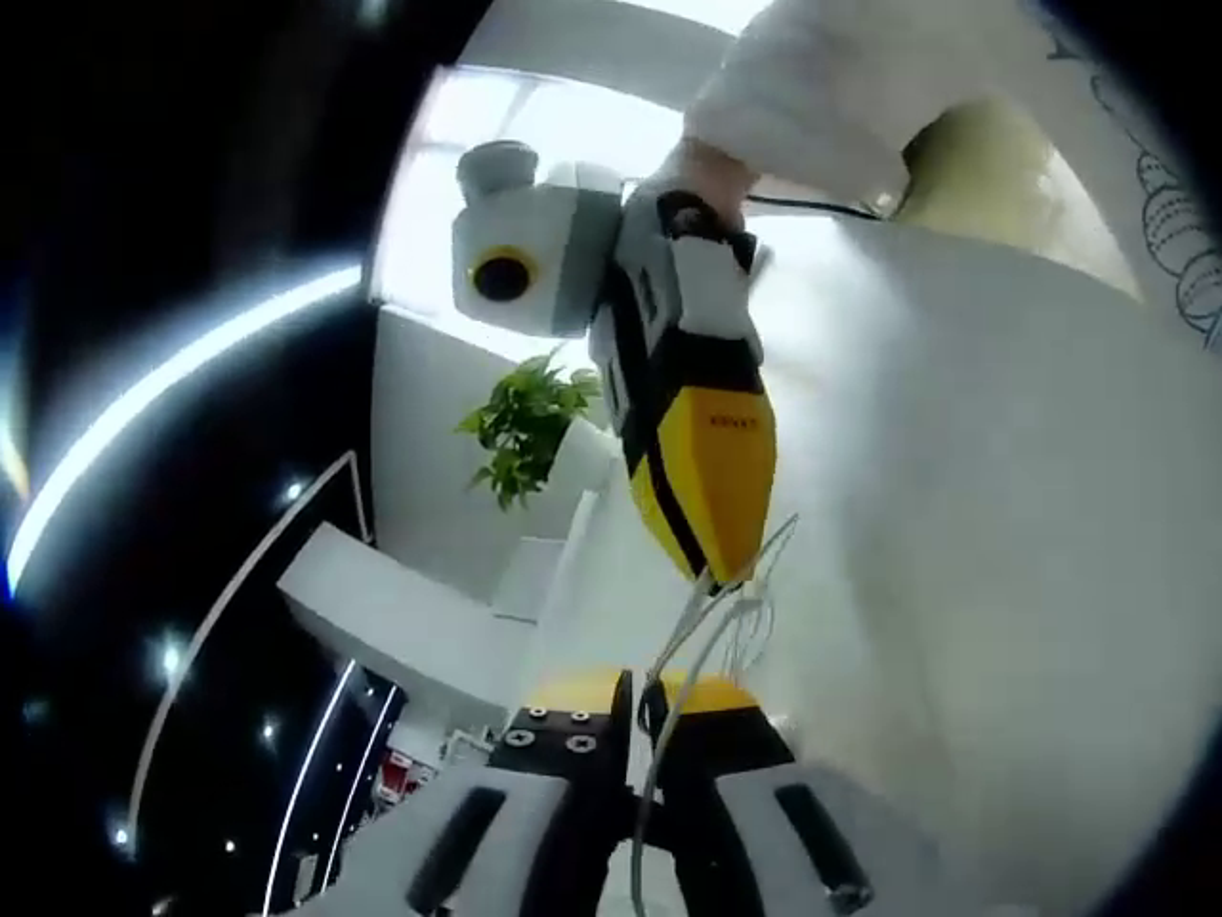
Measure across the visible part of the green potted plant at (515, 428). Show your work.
Physical size ~ 29.8 cm
Edges: (485, 480), (553, 367)
Size in the image = sqrt((553 - 485)**2 + (480 - 367)**2) = 132 px
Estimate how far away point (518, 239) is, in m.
0.123
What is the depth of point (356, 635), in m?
2.165
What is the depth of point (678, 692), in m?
0.092
